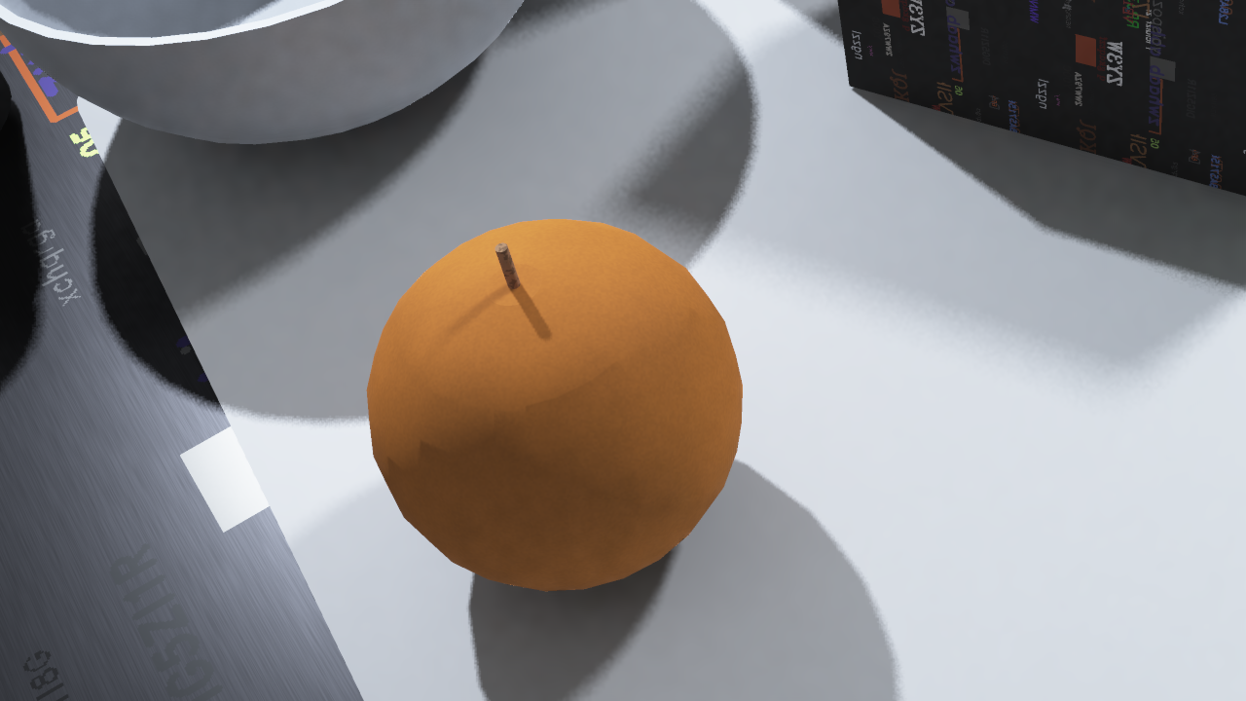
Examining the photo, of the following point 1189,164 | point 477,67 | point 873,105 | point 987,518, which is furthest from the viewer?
point 477,67

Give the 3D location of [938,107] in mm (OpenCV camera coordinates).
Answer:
(81, -63, 460)

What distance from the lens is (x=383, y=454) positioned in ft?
1.165

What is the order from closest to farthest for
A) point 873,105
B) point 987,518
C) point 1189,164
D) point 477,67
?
1. point 987,518
2. point 1189,164
3. point 873,105
4. point 477,67

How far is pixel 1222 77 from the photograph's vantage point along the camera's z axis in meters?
0.399

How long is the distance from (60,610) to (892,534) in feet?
0.621

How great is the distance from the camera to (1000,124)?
0.451 metres

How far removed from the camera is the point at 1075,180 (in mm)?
435

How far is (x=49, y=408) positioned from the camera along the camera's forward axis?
1.489ft

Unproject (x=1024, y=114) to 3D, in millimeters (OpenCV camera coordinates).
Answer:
(100, -59, 443)

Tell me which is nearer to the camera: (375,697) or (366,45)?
(375,697)

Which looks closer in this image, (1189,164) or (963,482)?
(963,482)

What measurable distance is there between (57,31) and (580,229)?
16.2cm

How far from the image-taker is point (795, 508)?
0.386 metres

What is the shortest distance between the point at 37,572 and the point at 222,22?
19.9cm

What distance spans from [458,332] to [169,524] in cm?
11.6

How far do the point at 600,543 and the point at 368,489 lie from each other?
0.289ft

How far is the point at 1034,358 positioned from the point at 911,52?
0.310 feet

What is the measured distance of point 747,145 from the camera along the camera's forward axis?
1.534ft

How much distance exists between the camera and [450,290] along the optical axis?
13.79 inches

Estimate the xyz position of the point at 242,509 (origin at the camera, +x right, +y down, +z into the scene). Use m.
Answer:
(-0.089, 0.037, 0.418)

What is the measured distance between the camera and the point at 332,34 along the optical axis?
430 millimetres

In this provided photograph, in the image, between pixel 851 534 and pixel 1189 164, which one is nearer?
pixel 851 534
